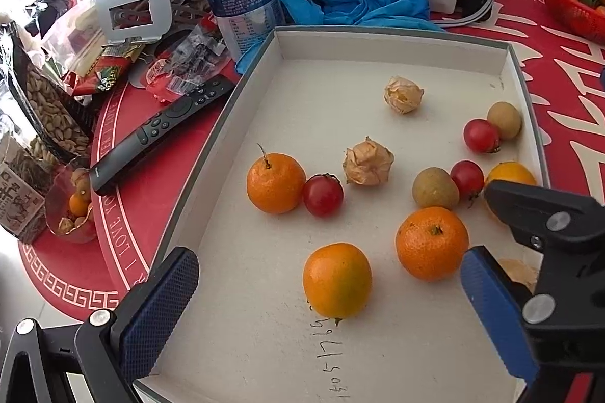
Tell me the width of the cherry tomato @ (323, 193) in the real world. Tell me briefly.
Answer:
roughly 2.3 cm
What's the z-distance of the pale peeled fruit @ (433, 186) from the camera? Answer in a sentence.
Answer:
Its depth is about 16.4 cm.
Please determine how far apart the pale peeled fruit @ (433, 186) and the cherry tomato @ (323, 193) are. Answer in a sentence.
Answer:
That's roughly 6.1 cm.
